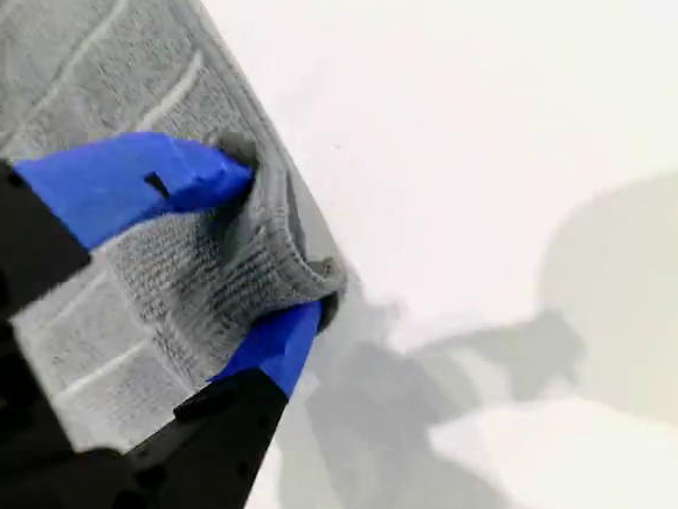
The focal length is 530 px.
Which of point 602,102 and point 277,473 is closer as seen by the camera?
point 602,102

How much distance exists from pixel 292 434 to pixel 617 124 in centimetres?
13.9

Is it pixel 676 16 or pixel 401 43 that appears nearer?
pixel 676 16

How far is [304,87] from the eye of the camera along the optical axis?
5.51 inches

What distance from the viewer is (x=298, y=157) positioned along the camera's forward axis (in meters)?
0.15

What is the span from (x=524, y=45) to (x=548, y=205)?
3.6cm

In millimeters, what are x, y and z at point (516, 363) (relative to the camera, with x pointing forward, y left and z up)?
(139, -47, -29)

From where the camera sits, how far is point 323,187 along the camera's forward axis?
14.7 centimetres

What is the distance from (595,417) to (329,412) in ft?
0.26

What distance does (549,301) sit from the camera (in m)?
0.13

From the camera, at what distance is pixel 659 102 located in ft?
0.35

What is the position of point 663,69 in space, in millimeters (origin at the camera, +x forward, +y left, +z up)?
(104, -65, 37)

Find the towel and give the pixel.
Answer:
(69, 46)

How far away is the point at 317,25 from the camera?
0.437 feet

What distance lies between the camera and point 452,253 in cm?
13.7

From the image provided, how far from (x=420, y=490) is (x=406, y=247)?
8.1 centimetres

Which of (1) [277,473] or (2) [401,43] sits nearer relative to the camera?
(2) [401,43]

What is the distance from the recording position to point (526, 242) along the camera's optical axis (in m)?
0.13
